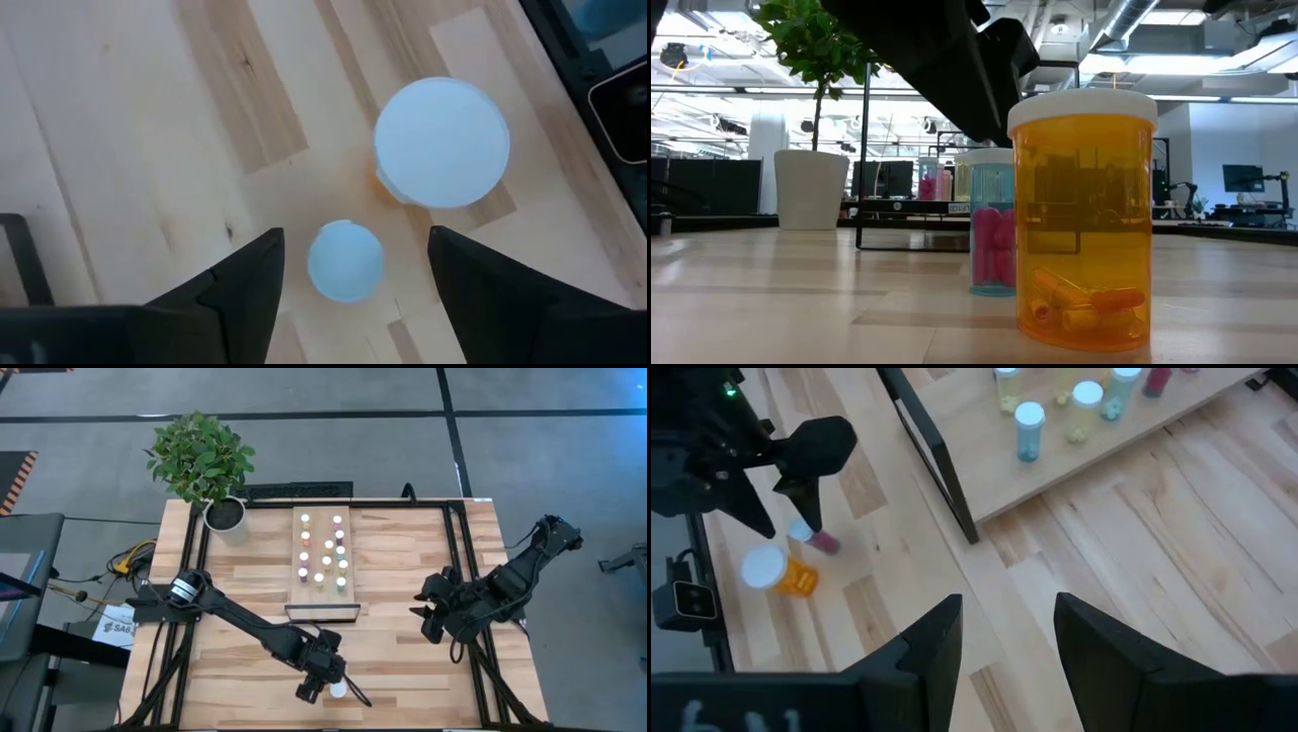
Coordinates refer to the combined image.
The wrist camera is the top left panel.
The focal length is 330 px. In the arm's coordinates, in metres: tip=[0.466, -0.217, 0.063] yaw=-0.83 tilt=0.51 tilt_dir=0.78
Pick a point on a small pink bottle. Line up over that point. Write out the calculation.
Small pink bottle: at (346, 262)
Going straight down, the gripper lands at: (356, 242)
Gap right in the image: about -0.005 m
Gap up in the image: about -0.007 m
Image right, in the arm's axes = (cos(yaw), sin(yaw)) = (cos(-0.83), sin(-0.83)) = (0.675, -0.738)
Image up, in the arm's axes = (-sin(yaw), cos(yaw)) = (0.738, 0.675)
Move = gap right * image right + gap up * image up = -0.005 * (0.675, -0.738) + (-0.007) * (0.738, 0.675) = (-0.009, -0.001) m
Goal = tip + move = (0.466, -0.217) + (-0.009, -0.001) = (0.457, -0.218) m
Distance to move = sqrt((-0.009)^2 + (-0.001)^2) = 0.009 m
Lined up before moving (within 0.02 m)? 0.009 < 0.02, so yes
